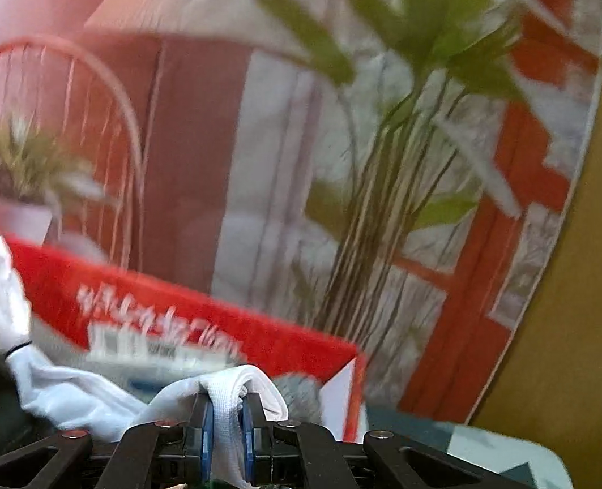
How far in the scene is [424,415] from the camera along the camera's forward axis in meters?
0.535

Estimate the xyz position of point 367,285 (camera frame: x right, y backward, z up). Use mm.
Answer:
(81, -506, -48)

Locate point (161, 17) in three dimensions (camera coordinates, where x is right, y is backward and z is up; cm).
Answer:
(-15.4, -43.8, 28.1)

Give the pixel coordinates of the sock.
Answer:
(21, 329)

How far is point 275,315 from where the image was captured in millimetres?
540

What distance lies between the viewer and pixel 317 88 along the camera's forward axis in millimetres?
447

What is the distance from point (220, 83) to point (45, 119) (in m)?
0.263

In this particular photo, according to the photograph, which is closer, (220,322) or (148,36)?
(220,322)

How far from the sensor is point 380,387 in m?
0.537

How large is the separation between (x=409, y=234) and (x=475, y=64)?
21.3 cm

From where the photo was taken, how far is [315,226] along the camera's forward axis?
0.497m

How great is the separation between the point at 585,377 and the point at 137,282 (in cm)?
53.1

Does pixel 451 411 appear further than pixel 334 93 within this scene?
Yes

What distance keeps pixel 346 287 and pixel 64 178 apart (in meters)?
0.411

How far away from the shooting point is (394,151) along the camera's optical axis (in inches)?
17.90

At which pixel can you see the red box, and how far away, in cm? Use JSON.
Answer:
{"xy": [191, 317], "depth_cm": 28.1}

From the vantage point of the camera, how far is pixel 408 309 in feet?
1.652

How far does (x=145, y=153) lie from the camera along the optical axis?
1.632 feet
